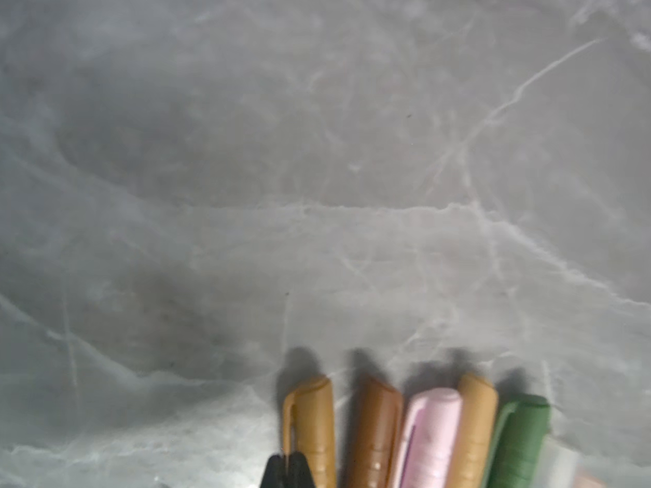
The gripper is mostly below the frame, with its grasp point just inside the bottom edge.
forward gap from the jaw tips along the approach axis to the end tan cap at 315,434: 2 cm.
